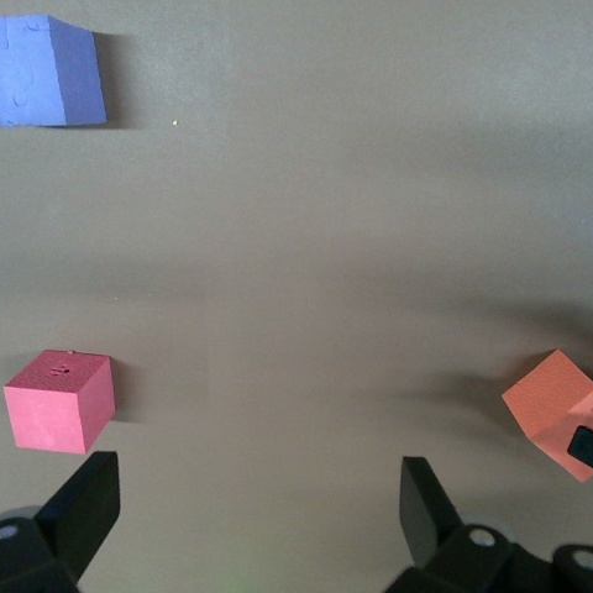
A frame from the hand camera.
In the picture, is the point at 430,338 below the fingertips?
no
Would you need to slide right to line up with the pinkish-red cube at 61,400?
no
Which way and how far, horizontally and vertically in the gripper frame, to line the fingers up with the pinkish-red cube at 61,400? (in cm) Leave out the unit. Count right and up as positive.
(-16.8, -3.3)
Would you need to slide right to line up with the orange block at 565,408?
yes
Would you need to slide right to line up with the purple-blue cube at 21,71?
no
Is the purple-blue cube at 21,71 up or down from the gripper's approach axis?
up
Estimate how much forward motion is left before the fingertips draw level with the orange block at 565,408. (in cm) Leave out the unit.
17.3
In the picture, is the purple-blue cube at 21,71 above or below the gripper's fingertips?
above
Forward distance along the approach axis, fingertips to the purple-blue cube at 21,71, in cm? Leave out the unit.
13.3
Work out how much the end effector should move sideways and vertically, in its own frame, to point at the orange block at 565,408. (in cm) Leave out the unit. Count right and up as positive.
(20.6, -2.9)
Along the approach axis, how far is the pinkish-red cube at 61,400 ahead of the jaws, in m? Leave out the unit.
0.203
